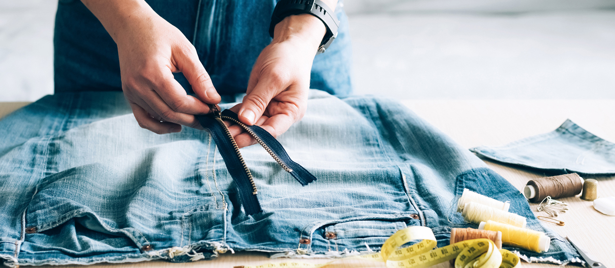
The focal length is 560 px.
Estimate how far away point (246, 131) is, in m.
0.54
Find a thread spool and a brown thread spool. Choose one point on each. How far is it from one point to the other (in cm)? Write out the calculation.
Thread spool: pixel (519, 236), depth ≈ 47.1 cm
Brown thread spool: pixel (553, 187), depth ≈ 54.9 cm
Difference in the image plane ≈ 7.2 cm
Depth difference = 54.9 - 47.1 = 7.8 cm
Distance = √(difference in the image plane² + depth difference²) = √(7.2² + 7.8²) = 10.6 cm
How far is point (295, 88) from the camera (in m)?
0.57
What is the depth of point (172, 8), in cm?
70.3
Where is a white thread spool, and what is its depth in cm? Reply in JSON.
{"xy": [491, 214], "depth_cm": 49.7}
